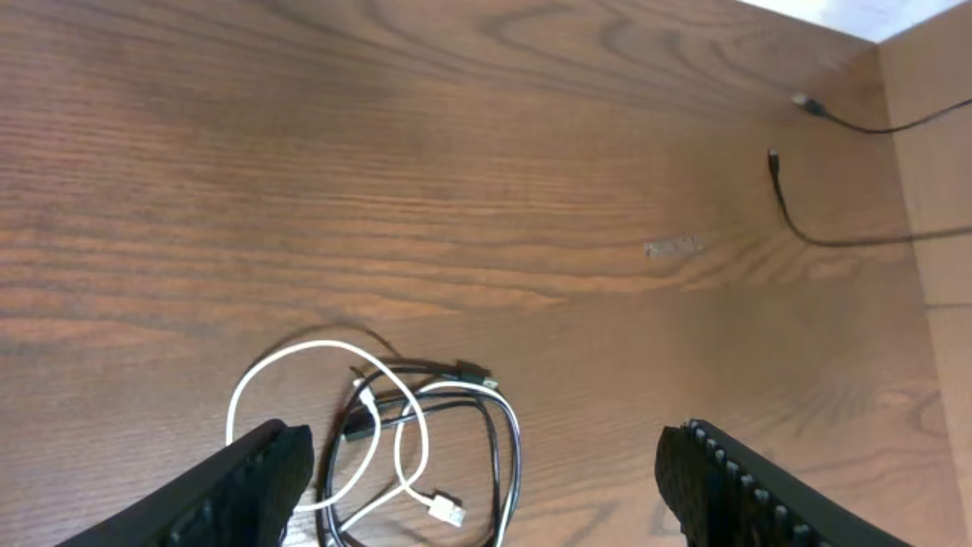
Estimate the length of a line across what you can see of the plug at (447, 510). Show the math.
True size ≈ 2.8 cm
Opposite edges: (431, 503), (464, 519)
Size in pixels = √((464 - 431)² + (519 - 503)²) = 37 px
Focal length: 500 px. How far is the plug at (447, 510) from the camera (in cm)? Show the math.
Depth = focal length × true size / size in pixels = 500 × 2.8 / 37 = 37.8 cm
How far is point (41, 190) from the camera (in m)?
0.279
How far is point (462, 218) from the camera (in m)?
0.398
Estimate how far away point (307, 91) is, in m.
0.355
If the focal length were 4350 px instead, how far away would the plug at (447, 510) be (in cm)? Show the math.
Depth = focal length × true size / size in pixels = 4350 × 2.8 / 37 = 329.2 cm
